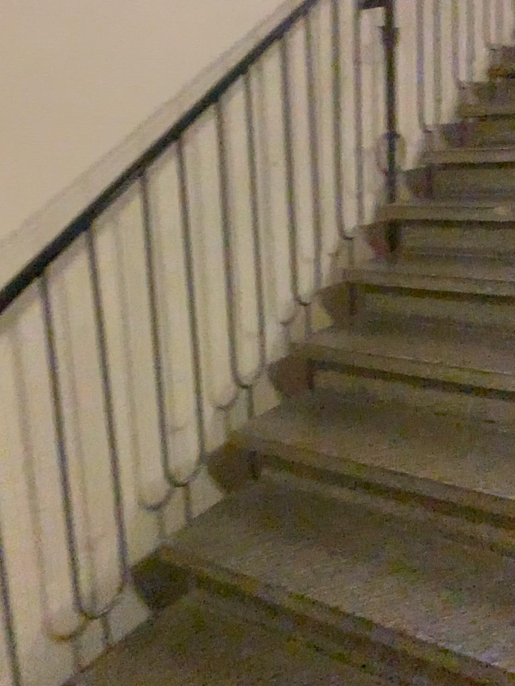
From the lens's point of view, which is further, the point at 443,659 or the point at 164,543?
the point at 164,543

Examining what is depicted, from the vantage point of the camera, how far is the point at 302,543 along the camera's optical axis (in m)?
1.78

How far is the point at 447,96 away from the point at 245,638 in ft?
7.84

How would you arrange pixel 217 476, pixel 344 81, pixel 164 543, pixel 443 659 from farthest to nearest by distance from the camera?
pixel 344 81
pixel 217 476
pixel 164 543
pixel 443 659

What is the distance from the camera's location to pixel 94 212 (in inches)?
70.6

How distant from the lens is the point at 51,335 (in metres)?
1.74

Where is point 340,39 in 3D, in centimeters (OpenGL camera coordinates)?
(28, 103, -250)

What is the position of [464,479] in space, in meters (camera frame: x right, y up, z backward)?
(0.46, -0.30, -1.72)

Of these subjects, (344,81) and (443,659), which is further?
(344,81)

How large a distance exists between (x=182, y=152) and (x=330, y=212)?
0.76m

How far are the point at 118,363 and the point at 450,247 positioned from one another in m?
1.22

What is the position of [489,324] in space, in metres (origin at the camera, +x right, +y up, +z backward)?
(0.67, 0.05, -2.20)

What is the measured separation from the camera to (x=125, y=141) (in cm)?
184

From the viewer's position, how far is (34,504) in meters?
1.79

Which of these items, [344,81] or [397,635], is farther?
[344,81]

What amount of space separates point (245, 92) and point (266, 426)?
98 cm

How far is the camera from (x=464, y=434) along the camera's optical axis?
193 cm

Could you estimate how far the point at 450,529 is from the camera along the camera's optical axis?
177 cm

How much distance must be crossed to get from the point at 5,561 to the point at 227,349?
86 cm

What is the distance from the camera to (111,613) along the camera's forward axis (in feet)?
6.33

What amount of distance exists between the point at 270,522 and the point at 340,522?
0.17 meters

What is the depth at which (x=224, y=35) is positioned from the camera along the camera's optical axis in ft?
6.80

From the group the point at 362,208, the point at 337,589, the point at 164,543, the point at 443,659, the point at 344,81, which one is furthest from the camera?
the point at 362,208
